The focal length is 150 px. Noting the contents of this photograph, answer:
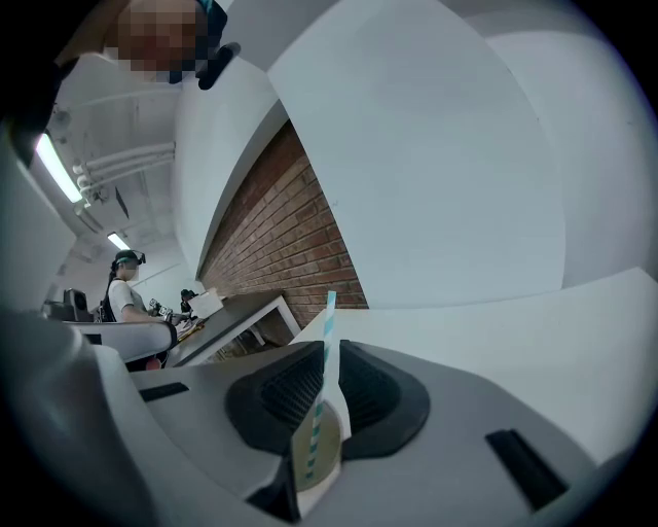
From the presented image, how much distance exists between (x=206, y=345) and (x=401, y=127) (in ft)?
3.306

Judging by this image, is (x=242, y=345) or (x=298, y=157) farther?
(x=242, y=345)

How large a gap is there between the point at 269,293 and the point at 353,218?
90.1 centimetres

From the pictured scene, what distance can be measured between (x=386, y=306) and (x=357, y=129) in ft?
1.196

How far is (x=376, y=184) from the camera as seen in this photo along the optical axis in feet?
0.815

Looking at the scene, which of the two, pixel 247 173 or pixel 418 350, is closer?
pixel 418 350

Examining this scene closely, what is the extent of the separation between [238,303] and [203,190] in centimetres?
90.2

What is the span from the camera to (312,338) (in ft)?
1.114

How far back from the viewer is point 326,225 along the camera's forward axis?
0.581 m

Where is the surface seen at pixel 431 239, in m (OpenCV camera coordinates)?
(0.169, -0.040, 0.232)

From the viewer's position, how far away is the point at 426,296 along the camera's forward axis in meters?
0.275

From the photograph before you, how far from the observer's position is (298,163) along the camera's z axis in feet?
1.746

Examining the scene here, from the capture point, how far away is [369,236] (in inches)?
11.73

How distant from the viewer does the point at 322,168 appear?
0.294m

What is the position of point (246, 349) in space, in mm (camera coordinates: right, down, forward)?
(-1122, 1152, 1767)

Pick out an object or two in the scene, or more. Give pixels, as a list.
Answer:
- striped straw (327, 335)

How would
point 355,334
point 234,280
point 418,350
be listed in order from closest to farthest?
point 418,350 < point 355,334 < point 234,280

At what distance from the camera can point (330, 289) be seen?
0.703 meters
